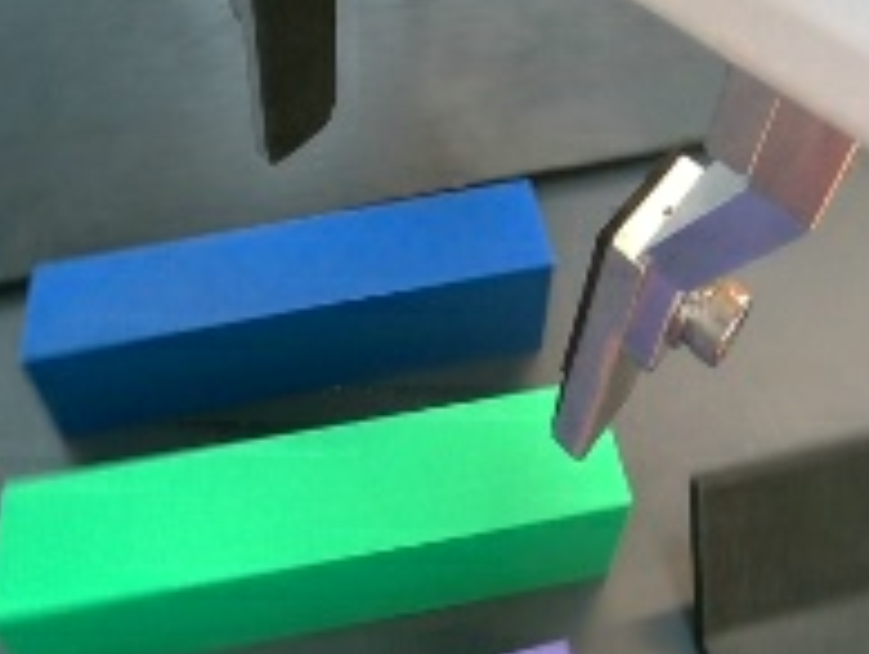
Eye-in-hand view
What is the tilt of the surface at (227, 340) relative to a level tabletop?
90°
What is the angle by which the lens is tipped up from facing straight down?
42°
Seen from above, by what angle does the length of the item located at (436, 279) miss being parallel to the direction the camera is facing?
78°
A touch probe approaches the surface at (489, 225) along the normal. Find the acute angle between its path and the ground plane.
90°
